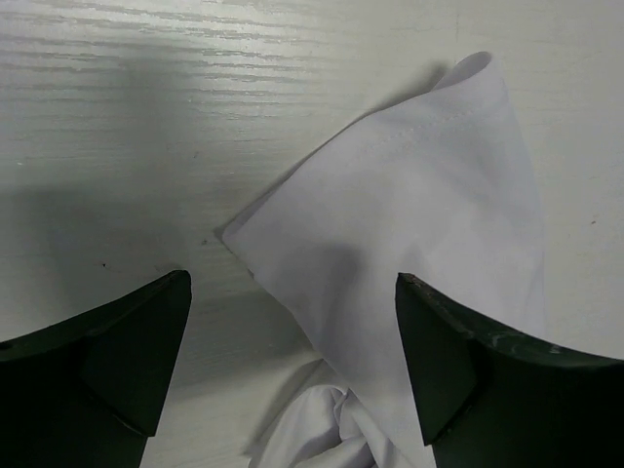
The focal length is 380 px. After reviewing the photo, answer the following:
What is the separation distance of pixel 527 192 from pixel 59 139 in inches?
8.25

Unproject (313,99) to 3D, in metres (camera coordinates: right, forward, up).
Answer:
(0.003, 0.145, 0.052)

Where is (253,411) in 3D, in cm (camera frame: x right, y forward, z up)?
(-2.6, 19.1, -8.7)

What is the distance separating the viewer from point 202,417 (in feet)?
0.59

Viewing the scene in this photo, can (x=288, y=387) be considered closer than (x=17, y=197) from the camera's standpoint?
No

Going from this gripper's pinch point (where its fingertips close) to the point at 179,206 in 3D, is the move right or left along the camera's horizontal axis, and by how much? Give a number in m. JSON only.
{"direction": "left", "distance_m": 0.041}

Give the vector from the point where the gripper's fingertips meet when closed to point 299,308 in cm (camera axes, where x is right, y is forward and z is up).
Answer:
(0.3, 2.8, -1.6)

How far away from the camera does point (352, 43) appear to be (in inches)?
5.62

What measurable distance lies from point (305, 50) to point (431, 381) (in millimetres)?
118

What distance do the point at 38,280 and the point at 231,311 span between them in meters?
0.07

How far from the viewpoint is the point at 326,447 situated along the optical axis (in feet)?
0.72

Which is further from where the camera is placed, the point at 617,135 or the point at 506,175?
the point at 617,135

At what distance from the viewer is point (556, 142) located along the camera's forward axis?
0.20 metres

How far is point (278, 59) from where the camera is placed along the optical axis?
136 millimetres

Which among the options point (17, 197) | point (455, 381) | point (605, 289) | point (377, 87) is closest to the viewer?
point (455, 381)

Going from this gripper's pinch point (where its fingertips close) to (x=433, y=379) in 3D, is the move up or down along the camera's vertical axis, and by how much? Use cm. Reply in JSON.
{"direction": "down", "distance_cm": 2.2}

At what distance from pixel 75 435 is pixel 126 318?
2.9 centimetres

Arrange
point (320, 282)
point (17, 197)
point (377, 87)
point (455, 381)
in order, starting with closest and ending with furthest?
point (455, 381)
point (17, 197)
point (377, 87)
point (320, 282)

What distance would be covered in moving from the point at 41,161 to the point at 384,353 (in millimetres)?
159

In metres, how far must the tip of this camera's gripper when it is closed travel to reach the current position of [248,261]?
0.02

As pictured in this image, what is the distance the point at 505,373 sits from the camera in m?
0.07

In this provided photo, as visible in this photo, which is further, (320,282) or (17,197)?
(320,282)

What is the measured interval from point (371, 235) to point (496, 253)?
0.271ft

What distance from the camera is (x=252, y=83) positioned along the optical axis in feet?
0.45

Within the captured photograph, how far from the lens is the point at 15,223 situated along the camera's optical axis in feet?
0.41

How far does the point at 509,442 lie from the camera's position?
0.07 m

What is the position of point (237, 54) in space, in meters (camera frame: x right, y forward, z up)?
(-0.023, 0.131, 0.063)
